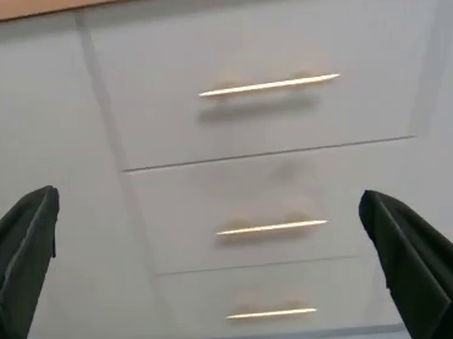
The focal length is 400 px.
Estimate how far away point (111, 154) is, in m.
0.540
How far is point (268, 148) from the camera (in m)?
0.531
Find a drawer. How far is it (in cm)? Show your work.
Location: (188, 44)
Opposite edges: (106, 87), (424, 50)
Size in the image = sqrt((424 - 106)^2 + (87 - 50)^2) = 320 px
True size: about 37.1 cm
Depth = focal length * true size / size in the image = 400 * 37.1 / 320 = 46.4 cm
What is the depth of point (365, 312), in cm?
75.4
